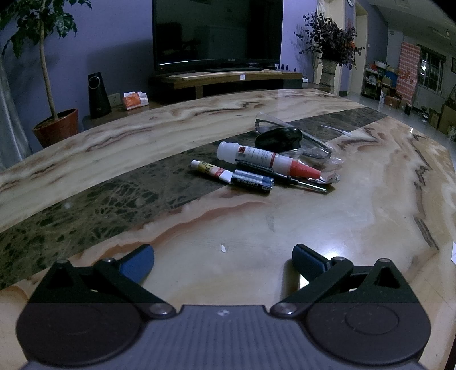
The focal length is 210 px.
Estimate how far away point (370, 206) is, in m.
0.200
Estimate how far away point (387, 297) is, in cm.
5.1
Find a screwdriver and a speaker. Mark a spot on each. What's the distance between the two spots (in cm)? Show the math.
Screwdriver: at (241, 165), depth ≈ 24.4 cm
Speaker: at (99, 102), depth ≈ 91.0 cm
Offset across the image ≈ 83.8 cm
Depth offset = 91.0 - 24.4 = 66.6 cm
Total distance = sqrt(offset across the image^2 + depth offset^2) = sqrt(83.8^2 + 66.6^2) = 107.0 cm
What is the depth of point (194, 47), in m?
1.024
